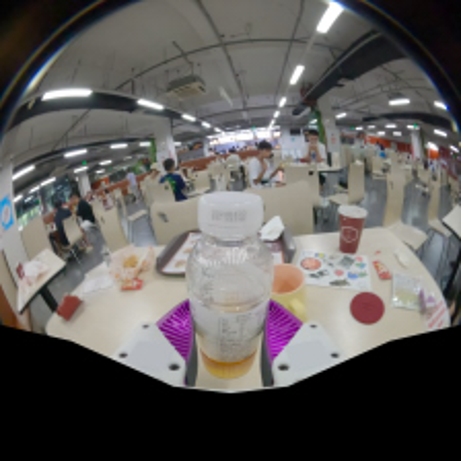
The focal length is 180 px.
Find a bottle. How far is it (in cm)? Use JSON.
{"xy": [229, 270], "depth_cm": 9.0}
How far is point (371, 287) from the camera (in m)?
0.302
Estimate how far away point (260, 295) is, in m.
0.094
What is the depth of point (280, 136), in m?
6.962
